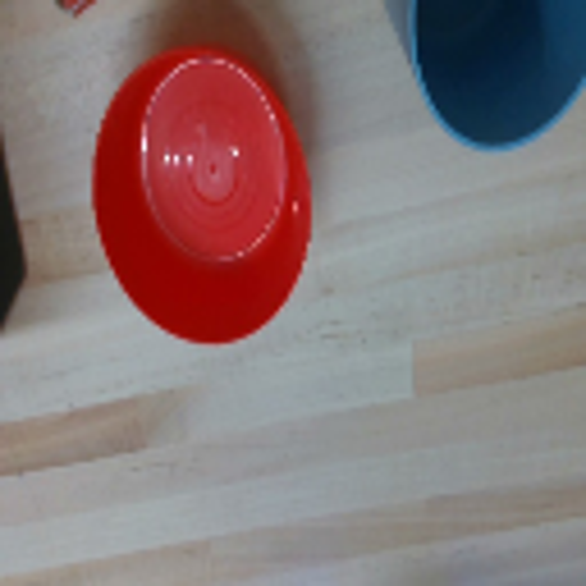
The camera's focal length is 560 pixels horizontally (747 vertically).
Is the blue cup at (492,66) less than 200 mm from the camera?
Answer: No.
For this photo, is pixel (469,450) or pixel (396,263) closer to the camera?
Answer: pixel (396,263)
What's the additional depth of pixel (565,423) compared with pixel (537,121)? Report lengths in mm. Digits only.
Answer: 177
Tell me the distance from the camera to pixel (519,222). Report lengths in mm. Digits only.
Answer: 352
